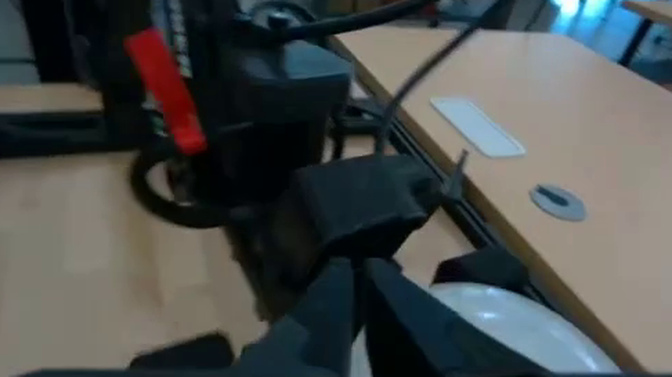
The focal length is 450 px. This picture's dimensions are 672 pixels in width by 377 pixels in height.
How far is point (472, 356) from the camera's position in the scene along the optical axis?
0.207 feet

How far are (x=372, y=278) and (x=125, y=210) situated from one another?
1.436 feet

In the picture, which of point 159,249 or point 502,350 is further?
point 159,249

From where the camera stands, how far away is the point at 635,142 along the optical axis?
807 millimetres

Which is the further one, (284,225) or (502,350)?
(284,225)

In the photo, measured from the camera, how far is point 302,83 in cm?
20.5

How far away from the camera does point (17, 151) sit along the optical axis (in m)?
0.496

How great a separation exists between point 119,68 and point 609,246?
595 mm

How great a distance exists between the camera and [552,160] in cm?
70.5

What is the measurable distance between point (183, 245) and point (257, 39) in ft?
0.914

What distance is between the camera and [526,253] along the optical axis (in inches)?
21.29

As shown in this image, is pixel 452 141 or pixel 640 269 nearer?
pixel 640 269

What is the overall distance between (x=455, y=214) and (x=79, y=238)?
40.9 cm

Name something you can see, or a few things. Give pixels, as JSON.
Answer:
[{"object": "bulb", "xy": [515, 330]}]

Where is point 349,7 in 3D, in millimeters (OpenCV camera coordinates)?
(60, -870, 2214)

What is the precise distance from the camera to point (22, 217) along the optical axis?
0.434 metres

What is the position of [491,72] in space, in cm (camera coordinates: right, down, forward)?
(31.8, -23.8, 95.5)

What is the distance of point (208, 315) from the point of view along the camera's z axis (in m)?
0.389
